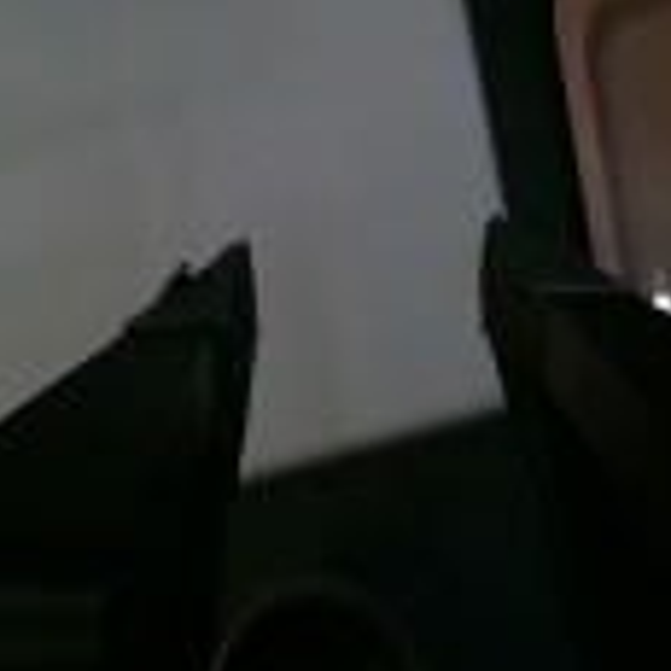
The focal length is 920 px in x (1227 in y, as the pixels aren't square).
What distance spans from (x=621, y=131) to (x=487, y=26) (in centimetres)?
4.5

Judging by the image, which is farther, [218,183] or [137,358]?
[218,183]

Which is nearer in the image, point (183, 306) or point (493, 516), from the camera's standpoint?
point (183, 306)

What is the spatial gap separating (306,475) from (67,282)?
8.1cm

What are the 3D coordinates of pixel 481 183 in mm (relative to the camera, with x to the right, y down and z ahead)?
(42, -33, 260)

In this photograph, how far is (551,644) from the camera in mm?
254

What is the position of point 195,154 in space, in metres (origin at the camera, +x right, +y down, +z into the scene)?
(-0.041, -0.040, 0.265)

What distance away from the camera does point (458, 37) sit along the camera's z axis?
0.859 ft

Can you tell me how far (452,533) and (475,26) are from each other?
10.8 centimetres

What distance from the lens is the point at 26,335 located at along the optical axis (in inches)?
10.47

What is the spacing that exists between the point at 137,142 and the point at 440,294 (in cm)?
9.5

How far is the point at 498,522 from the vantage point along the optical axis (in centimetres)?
25.6

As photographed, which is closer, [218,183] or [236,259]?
[236,259]

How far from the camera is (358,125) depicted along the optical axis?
262 mm

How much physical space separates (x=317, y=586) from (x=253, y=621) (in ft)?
0.05

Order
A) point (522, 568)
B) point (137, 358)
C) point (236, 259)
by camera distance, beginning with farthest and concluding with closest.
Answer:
1. point (522, 568)
2. point (236, 259)
3. point (137, 358)

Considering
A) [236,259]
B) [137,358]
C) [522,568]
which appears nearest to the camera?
[137,358]

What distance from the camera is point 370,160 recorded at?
0.859 feet

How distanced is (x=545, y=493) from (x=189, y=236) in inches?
6.30

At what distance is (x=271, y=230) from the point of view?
26.3cm

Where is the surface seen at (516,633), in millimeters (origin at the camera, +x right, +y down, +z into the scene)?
(49, 59, 255)

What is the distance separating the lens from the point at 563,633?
25.4cm

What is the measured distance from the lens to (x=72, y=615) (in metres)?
0.07
